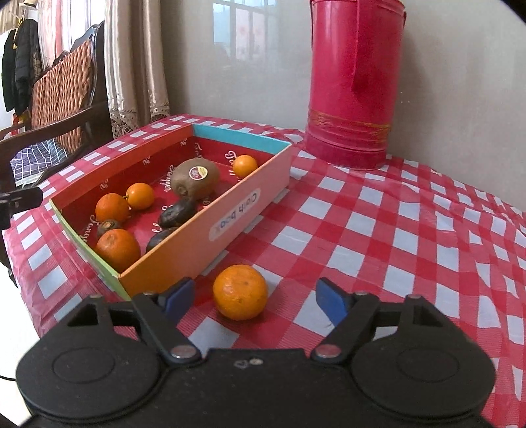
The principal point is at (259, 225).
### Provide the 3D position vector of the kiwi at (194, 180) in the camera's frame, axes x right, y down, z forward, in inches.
(-2.6, -1.8, 10.0)

